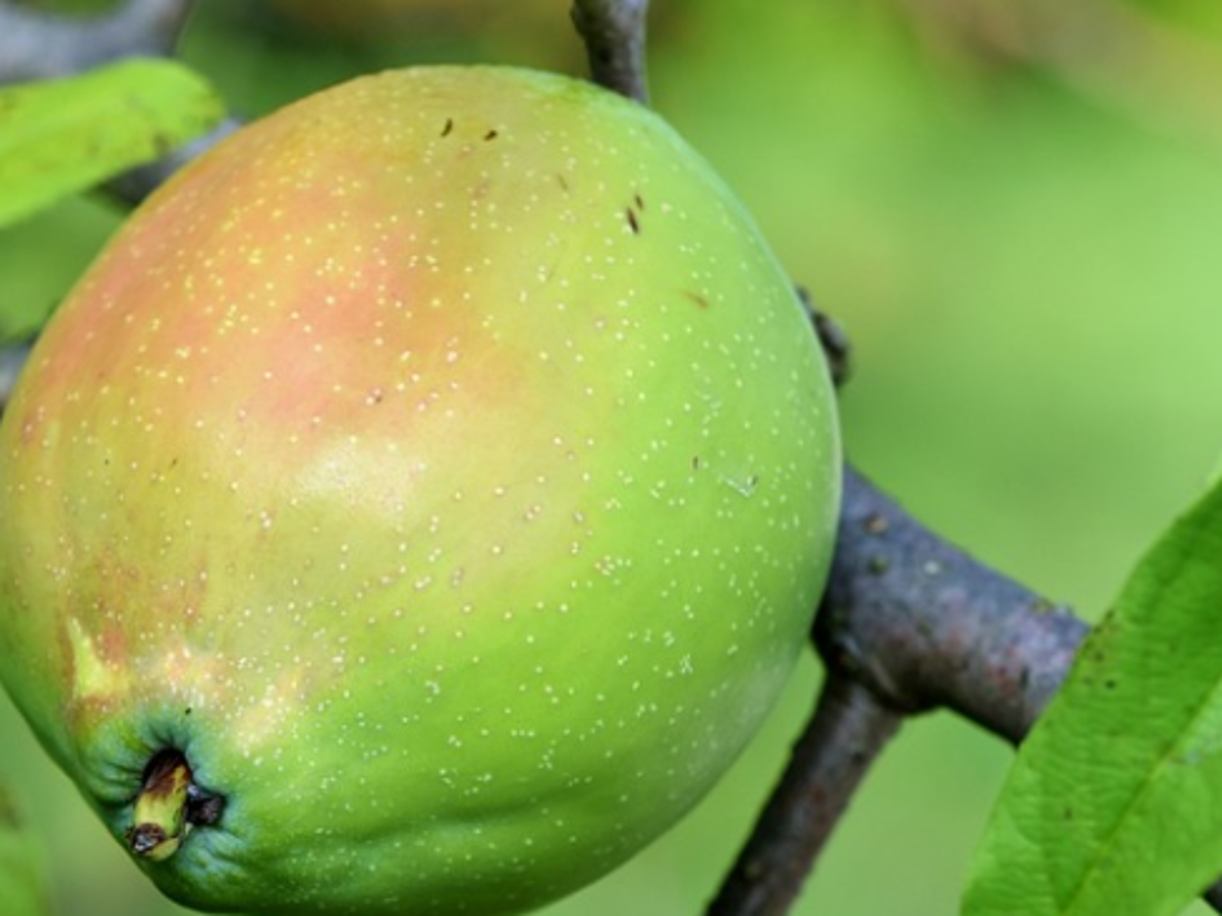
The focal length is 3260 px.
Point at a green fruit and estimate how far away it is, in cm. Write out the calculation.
Pixel: (412, 505)
Endpoints: (126, 844), (698, 159)
Span in the image = √((698 - 126)² + (844 - 159)²) = 892 px
Physical span ≈ 6.7 cm
Distance = focal length · physical span / span in the image = 3260 · 6.7 / 892 = 24.5 cm
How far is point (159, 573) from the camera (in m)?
0.243
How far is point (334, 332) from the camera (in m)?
0.246
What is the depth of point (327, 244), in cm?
25.2
